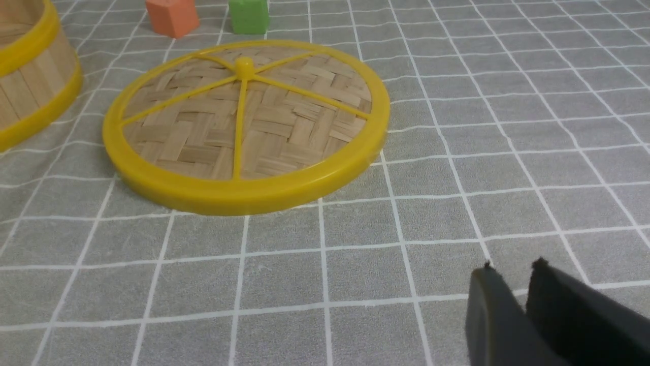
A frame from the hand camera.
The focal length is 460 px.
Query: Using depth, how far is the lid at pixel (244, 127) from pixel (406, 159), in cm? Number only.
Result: 12.0
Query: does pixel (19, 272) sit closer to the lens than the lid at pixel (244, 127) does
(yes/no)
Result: yes
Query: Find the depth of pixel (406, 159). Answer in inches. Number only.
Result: 13.4
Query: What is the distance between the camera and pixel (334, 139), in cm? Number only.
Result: 33.0
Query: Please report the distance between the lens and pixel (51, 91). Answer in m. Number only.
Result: 0.390
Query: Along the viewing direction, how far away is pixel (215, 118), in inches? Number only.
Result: 13.2
